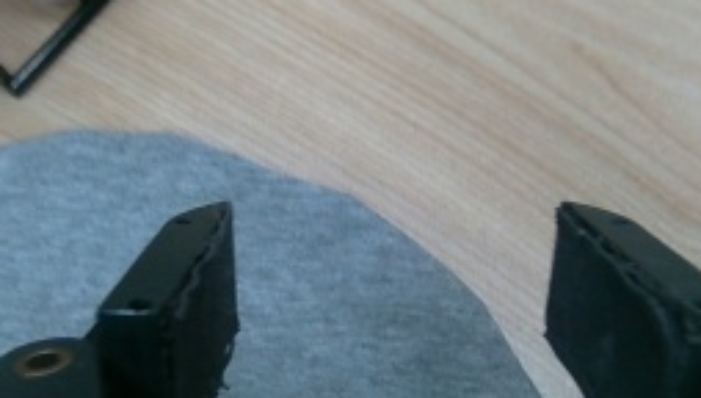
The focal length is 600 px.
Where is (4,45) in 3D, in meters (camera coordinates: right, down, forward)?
(-0.097, -0.043, 0.167)

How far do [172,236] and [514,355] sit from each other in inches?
3.43

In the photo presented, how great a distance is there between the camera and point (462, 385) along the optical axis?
0.128m

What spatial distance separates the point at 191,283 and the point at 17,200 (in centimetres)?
9.3

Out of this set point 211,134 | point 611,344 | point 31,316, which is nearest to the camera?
point 611,344

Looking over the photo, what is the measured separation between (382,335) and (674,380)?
0.072 m

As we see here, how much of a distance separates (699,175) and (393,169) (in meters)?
0.081

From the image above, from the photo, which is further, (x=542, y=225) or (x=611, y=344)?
(x=542, y=225)

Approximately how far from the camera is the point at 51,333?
135 millimetres

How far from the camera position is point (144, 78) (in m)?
0.164

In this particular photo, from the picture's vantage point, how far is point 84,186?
147 millimetres

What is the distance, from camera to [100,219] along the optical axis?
14.4 centimetres

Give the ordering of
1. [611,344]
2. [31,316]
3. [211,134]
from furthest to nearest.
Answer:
[211,134] → [31,316] → [611,344]

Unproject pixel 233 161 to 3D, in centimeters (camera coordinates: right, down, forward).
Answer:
(-2.9, -0.9, 14.8)

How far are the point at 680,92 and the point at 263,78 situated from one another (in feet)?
0.378

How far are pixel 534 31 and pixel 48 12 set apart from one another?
139mm

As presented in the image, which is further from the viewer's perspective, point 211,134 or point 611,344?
point 211,134

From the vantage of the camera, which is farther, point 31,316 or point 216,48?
point 216,48

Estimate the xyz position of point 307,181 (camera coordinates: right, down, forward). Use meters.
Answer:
(-0.011, -0.005, 0.155)

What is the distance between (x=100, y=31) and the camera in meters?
0.169

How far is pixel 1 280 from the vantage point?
0.457 ft

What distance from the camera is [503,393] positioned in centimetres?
12.9

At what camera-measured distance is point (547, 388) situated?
0.456ft
